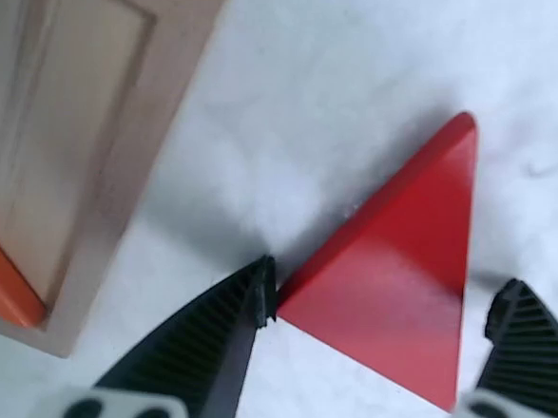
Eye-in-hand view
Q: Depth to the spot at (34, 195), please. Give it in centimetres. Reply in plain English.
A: Measured from the camera, the spot at (34, 195) is 12.5cm away.
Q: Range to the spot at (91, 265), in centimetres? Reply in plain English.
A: Looking through the camera, the spot at (91, 265) is about 13.8cm away.
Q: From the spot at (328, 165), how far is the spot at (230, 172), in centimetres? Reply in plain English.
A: In the real scene, the spot at (328, 165) and the spot at (230, 172) are separated by 2.7cm, point to point.
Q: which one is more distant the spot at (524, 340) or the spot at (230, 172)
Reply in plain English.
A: Out of the spot at (524, 340) and the spot at (230, 172), the one further from the camera is the spot at (230, 172).
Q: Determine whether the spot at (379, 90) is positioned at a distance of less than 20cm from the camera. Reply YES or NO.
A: YES
